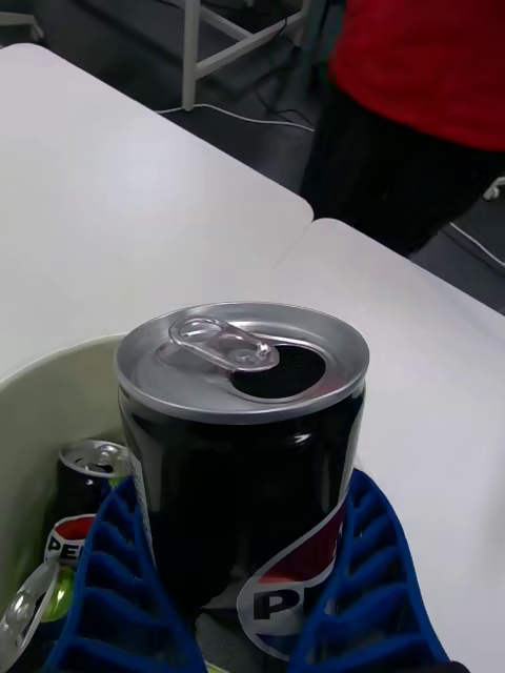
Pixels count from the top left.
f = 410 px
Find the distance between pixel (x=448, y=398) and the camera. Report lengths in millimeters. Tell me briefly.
Close to 497 mm.
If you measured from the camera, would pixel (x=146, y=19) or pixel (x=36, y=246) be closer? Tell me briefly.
Pixel (x=36, y=246), by the look of it.
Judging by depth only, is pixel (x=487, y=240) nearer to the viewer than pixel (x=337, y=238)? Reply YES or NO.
NO
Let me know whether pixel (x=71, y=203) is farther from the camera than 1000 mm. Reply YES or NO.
NO
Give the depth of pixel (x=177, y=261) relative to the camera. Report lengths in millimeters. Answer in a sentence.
Its depth is about 531 mm.
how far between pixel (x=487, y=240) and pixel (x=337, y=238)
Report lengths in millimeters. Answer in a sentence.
That's roughly 1379 mm.
